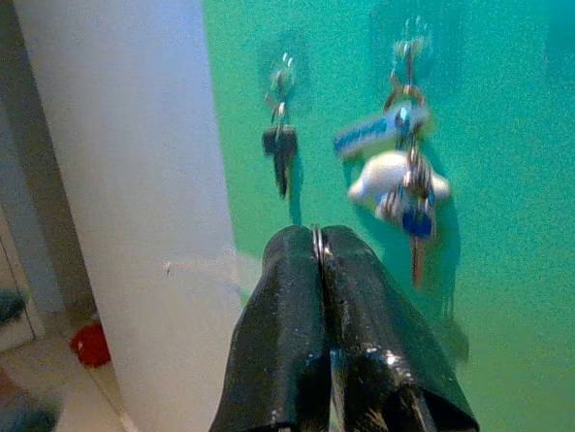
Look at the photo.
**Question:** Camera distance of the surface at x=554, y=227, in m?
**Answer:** The camera is 0.177 meters from the surface at x=554, y=227.

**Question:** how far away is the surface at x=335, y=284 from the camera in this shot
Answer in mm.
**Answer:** About 74 millimeters.

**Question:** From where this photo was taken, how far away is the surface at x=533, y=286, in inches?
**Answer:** It's 7.5 inches away.

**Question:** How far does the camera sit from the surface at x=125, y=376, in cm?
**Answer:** Close to 90.3 centimeters.

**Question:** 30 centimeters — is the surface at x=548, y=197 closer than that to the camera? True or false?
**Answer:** true

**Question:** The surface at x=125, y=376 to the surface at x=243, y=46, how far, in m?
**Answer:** They're about 0.863 meters apart.

